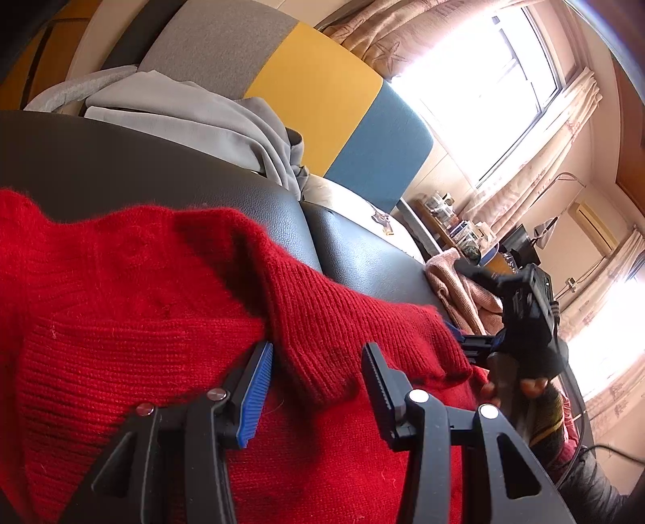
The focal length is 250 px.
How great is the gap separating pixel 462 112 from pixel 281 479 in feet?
5.618

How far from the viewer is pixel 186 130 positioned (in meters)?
0.367

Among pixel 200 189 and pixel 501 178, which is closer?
pixel 200 189

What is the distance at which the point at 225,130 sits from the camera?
42.5 cm

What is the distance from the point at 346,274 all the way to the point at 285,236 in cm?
7.5

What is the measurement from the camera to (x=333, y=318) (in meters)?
0.133

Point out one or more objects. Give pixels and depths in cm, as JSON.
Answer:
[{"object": "red knitted sweater", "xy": [133, 323], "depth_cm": 8.2}, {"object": "grey garment", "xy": [193, 112], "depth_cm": 38.5}, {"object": "black leather seat", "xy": [133, 161], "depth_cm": 16.3}, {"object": "pink knit", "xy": [455, 286], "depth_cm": 41.0}]

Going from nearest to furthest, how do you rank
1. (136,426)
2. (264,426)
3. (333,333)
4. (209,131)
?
1. (136,426)
2. (264,426)
3. (333,333)
4. (209,131)

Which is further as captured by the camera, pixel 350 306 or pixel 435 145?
pixel 435 145

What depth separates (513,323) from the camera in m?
0.181

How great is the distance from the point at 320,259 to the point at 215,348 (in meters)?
0.171

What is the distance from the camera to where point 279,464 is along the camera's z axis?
8.7 cm

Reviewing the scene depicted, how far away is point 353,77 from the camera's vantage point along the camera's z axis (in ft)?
2.030

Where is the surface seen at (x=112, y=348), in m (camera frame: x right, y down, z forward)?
(-0.082, 0.027, 0.071)

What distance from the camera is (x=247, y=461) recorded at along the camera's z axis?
0.266ft

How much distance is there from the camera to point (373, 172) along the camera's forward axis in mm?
885

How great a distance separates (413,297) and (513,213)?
168.8 cm

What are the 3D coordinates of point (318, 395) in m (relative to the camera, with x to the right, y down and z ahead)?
(0.001, 0.056, 0.111)
